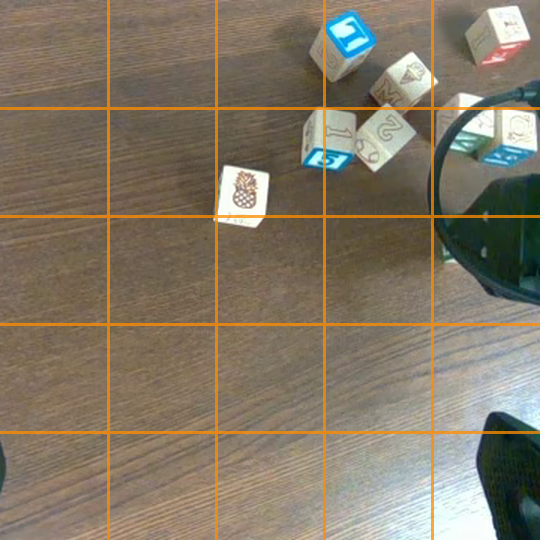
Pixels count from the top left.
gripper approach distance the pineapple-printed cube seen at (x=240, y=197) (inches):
9.0
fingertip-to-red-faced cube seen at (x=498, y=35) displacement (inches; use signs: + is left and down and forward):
[-7.8, -2.8, 13.7]
